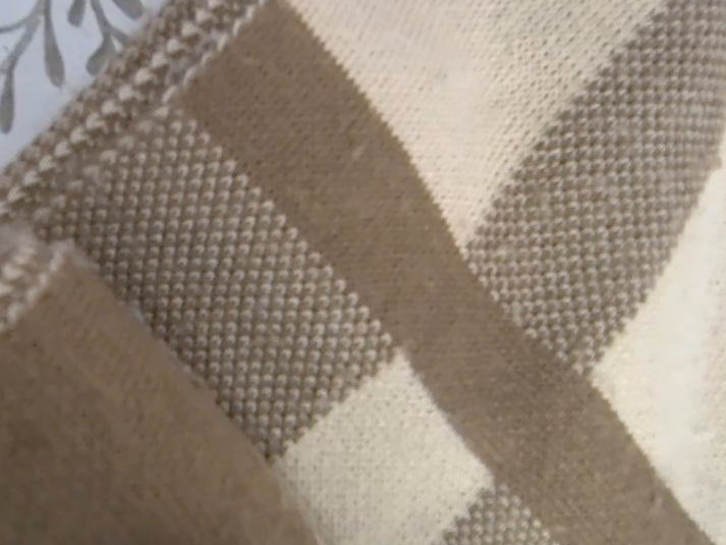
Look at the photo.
Are the camera and the point at (513, 37) separated by more than 80 mm? (Y/N) -> Y
Are the camera and the point at (562, 481) separated by more than 250 mm? (Y/N) -> N
Are the camera and the point at (582, 286) separated by more than 98 mm? (Y/N) -> Y
Are the camera and the point at (392, 447) separated by more than 64 mm? (Y/N) -> Y
